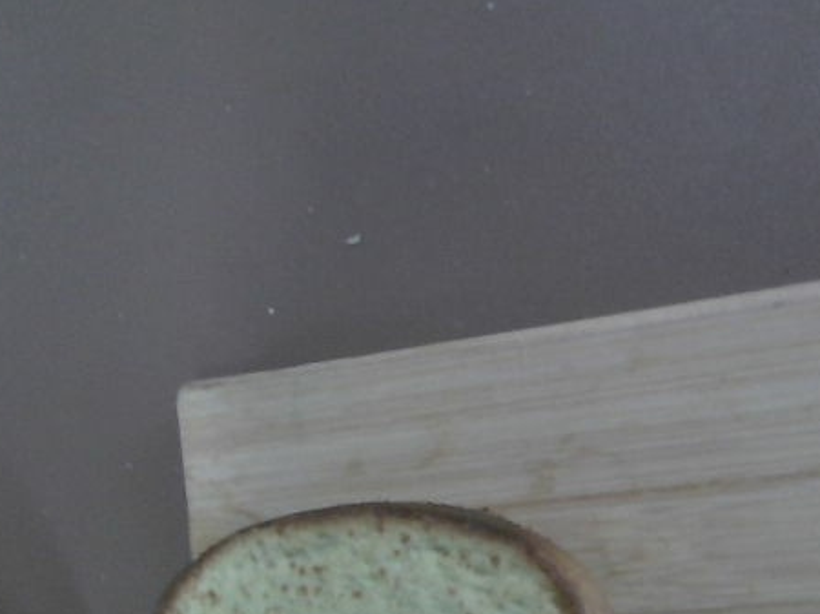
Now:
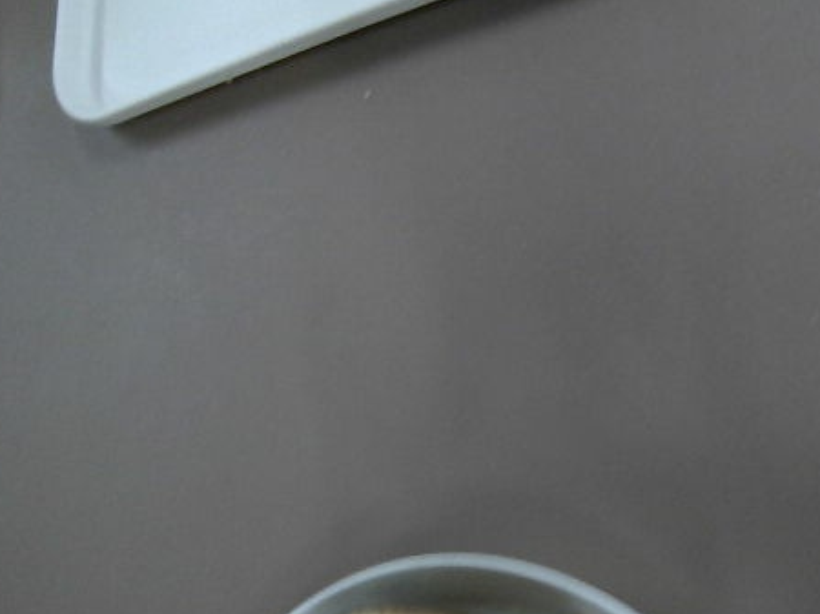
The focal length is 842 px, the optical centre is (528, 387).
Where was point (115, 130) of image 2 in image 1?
out of view
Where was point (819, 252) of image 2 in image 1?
[31, 191]
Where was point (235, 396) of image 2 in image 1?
out of view
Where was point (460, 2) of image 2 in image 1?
out of view
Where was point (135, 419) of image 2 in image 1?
out of view
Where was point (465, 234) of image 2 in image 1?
out of view
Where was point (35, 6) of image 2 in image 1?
out of view
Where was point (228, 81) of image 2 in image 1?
out of view
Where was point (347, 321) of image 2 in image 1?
out of view
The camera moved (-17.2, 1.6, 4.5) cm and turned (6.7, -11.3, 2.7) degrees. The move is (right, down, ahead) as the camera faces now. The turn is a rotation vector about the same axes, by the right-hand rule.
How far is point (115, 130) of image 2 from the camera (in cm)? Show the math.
In image 1: out of view, so can't triangulate
Estimated depth ≈ 35.9 cm
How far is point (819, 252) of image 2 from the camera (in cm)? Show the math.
In image 1: (31, 191)
Lens distortion: small
Without the rotation = (31, 191) rotated by (-6.7, 11.3, -2.7) degrees = (235, 323)
Parallax in x = 235 - 819 = -584 px
Pixels from centre = 235 - 528 = -293 px
Depth = (focal length * move right - pixels from centre * move ahead) / parallax = (842 * (-17.2) - (-293) * 4.5) / (-584) = (-14482.4 - (-1318.5)) / (-584) = -13163.9 / (-584) = 22.5 cm
